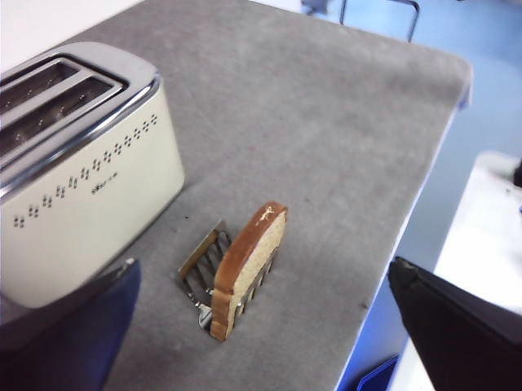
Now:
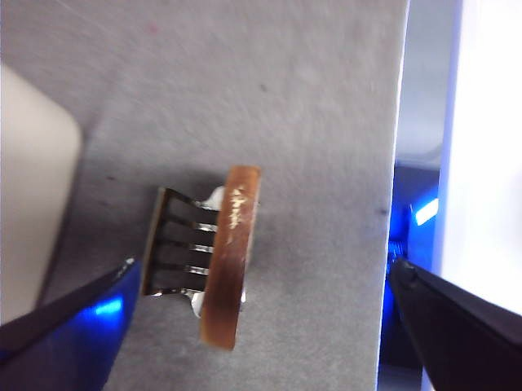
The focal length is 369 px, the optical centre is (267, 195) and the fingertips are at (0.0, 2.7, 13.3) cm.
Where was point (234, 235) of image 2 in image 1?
[254, 229]
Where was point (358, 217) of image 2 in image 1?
[344, 302]
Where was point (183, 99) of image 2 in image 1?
[253, 190]
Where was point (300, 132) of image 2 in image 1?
[322, 233]
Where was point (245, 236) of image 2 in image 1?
[258, 235]
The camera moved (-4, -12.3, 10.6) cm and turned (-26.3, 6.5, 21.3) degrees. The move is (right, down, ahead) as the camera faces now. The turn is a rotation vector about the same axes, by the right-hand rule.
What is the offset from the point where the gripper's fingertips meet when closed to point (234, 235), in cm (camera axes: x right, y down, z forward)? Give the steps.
Match in image 1: (254, 229)
Lens distortion: small
Without the rotation = (254, 229) rotated by (26.3, -6.5, -21.3) degrees = (191, 68)
Disparity in y = 68 − 235 = -167 px
Pixels from centre = 68 − 195 = -127 px
Depth = (focal length × move down − pixels from centre × move ahead) / disparity = (369 × (-12.3) − (-127) × 10.6) / (-167) = (-4538.7 − (-1346.2)) / (-167) = -3192.5 / (-167) = 19.1 cm
Right of the camera = (x − centre x) × depth / focal length = (234 − 267) × 19.1 / 369 = -1.7 cm
Down from the camera = (y − centre y) × depth / focal length = (235 − 195) × 19.1 / 369 = 2.1 cm
From the fingertips = (right, down, depth) − fingertips = (-1.7, 2.1, 19.1) − (0.0, 2.7, 13.3) = (-1.7, -0.6, 5.8) cm
Between the fingers? no
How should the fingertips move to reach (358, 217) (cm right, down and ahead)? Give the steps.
Match in image 1: (344, 302)
Lens distortion: small
Without the rotation = (344, 302) rotated by (26.3, -6.5, -21.3) degrees = (302, 106)
Disparity in y = 106 − 217 = -111 px
Pixels from centre = 106 − 195 = -89 px
Depth = (focal length × move down − pixels from centre × move ahead) / disparity = (369 × (-12.3) − (-89) × 10.6) / (-111) = (-4538.7 − (-943.4)) / (-111) = -3595.3 / (-111) = 32.4 cm
Right of the camera = (x − centre x) × depth / focal length = (358 − 267) × 32.4 / 369 = 8.0 cm
Down from the camera = (y − centre y) × depth / focal length = (217 − 195) × 32.4 / 369 = 1.9 cm
From the fingertips = (right, down, depth) − fingertips = (8.0, 1.9, 32.4) − (0.0, 2.7, 13.3) = (8.0, -0.8, 19.1) cm
Between the fingers? no
